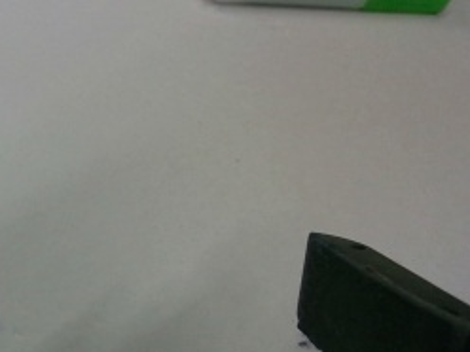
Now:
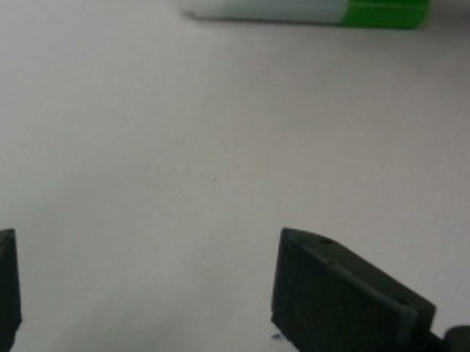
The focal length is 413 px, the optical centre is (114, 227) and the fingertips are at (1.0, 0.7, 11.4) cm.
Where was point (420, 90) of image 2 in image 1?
[443, 74]
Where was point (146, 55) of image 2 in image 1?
[167, 40]
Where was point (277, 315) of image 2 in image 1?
[304, 322]
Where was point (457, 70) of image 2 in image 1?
out of view
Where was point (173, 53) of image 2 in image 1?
[194, 38]
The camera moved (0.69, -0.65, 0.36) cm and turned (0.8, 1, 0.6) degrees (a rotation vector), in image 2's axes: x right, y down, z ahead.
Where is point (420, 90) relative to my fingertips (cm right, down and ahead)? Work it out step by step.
Match in image 1: (443, 74)
Lens distortion: small
Without the rotation = (443, 74) rotated by (-0.8, -1, -0.6) degrees = (428, 79)
Disparity in y = 79 - 90 = -11 px
Pixels from centre = 79 - 227 = -148 px
Depth = (focal length * move down - pixels from centre * move ahead) / disparity = (413 * (-0.65) - (-148) * 0.36) / (-11) = (-268.45 - (-53.28)) / (-11) = -215.17 / (-11) = 19.6 cm
Right of the camera ~ 14.8 cm
Down from the camera ~ -6.6 cm
Offset = (right, down, depth) - fingertips = (14.8, -6.6, 19.6) - (1.0, 0.7, 11.4) = (13.8, -7.3, 8.2) cm
Between the fingers? no
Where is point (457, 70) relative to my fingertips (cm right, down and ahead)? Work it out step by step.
Match in image 1: out of view, so can't triangulate
Estimated depth ~ 20.0 cm
Right of the camera ~ 16.8 cm
Down from the camera ~ -7.7 cm
Offset = (right, down, depth) - fingertips = (16.8, -7.7, 20.0) - (1.0, 0.7, 11.4) = (15.8, -8.4, 8.6) cm
Between the fingers? no
